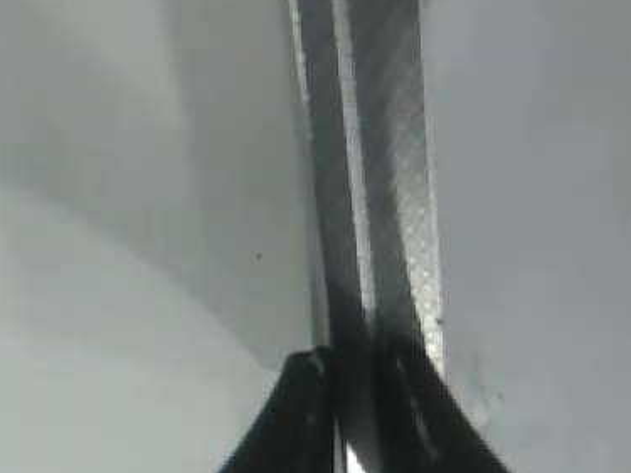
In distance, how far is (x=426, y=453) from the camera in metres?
0.089

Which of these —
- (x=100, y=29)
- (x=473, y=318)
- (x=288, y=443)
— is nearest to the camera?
(x=288, y=443)

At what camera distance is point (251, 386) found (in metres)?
0.137

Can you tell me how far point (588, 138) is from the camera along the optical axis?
4.85 inches

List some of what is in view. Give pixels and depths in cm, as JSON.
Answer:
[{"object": "frame strip", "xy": [377, 73], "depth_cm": 11.6}]

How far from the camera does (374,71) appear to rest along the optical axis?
116mm

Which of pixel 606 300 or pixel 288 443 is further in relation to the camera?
pixel 606 300

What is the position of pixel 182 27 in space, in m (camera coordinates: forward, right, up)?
(0.113, -0.018, 0.029)

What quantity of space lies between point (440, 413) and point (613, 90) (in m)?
0.056

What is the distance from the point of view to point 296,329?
0.443 feet

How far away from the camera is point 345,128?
119 mm

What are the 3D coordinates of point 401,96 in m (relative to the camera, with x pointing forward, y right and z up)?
(0.118, 0.012, 0.020)

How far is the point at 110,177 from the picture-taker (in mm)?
121

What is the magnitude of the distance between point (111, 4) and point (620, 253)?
0.086m

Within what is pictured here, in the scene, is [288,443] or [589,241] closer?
[288,443]

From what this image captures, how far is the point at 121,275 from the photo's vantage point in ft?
0.418
